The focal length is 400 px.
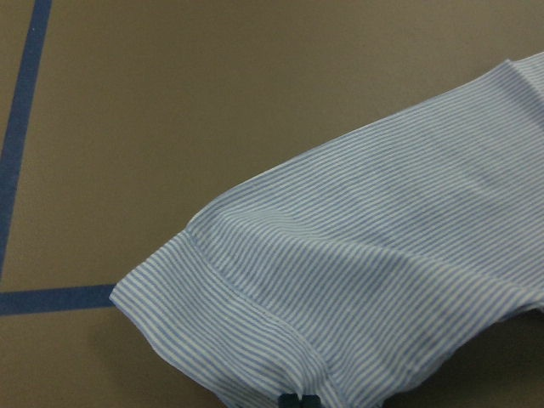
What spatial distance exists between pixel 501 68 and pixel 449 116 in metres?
0.061

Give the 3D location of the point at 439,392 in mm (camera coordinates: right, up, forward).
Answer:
(73, -81, 172)

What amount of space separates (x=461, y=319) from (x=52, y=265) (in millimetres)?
176

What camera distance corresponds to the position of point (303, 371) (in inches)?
6.34

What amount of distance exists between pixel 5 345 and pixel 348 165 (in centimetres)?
17.8

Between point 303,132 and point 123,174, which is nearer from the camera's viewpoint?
point 123,174

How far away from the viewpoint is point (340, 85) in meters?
0.246

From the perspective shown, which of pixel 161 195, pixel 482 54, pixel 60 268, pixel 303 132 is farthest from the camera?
pixel 482 54

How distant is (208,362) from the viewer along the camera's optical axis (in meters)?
0.160

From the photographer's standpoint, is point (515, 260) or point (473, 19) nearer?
point (515, 260)

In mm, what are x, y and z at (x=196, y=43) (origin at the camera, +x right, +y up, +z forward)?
(-47, 101, 245)

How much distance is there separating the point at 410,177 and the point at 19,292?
0.650 ft

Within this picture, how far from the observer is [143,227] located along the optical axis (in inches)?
7.34

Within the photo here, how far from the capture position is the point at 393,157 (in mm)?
224

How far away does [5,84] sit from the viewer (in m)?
0.213

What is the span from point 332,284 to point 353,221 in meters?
0.038

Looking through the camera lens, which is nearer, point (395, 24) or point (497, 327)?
point (497, 327)

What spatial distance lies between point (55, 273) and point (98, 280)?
0.018m

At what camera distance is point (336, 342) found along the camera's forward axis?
17.5 cm

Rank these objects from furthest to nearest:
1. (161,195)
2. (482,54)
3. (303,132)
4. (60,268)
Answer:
(482,54)
(303,132)
(161,195)
(60,268)

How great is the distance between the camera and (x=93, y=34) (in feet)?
0.780

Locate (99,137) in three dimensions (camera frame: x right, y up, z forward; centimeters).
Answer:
(-9.0, 3.6, 20.6)

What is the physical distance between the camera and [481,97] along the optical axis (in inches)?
10.11
